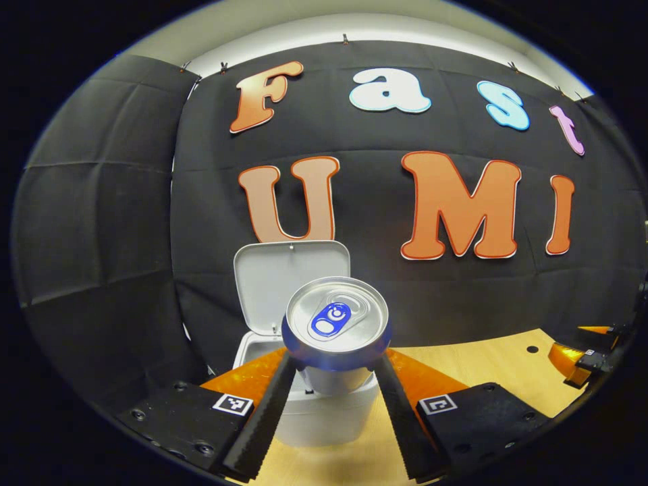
Query: Is the gap between the camera and the spot at pixel (462,166) smaller than 40 inches?
Result: yes
Query: Pick the nearer of the can at (337,322) and the spot at pixel (179,153). Use a full sentence.
Result: Weighing the can at (337,322) against the spot at pixel (179,153) for camera distance, the nearer is the can at (337,322).
Query: Which is farther out, the spot at pixel (190,160) or the spot at pixel (275,374)? Use a full sentence.
Result: Seen from the camera, of the spot at pixel (190,160) and the spot at pixel (275,374) the further one is the spot at pixel (190,160).
